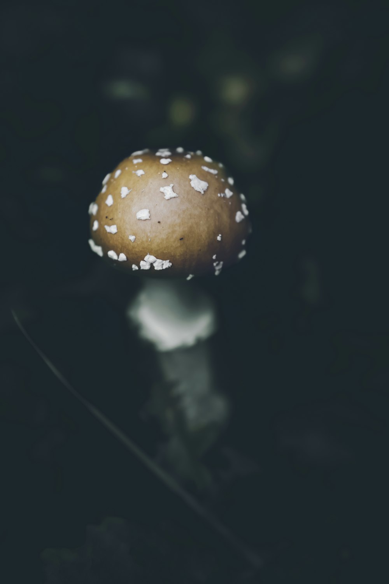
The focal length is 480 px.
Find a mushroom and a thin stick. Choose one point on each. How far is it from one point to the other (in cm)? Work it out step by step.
Mushroom: pixel (183, 248), depth ≈ 13.4 cm
Thin stick: pixel (149, 462), depth ≈ 15.9 cm
Difference in the image plane ≈ 7.0 cm
Depth difference = 15.9 - 13.4 = 2.5 cm
Total distance = √(difference in the image plane² + depth difference²) = √(7.0² + 2.5²) = 7.4 cm
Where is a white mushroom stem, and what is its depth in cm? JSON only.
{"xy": [183, 357], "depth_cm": 17.2}
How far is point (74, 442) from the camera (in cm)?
15.7
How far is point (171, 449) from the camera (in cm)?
16.6
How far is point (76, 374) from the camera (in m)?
0.17
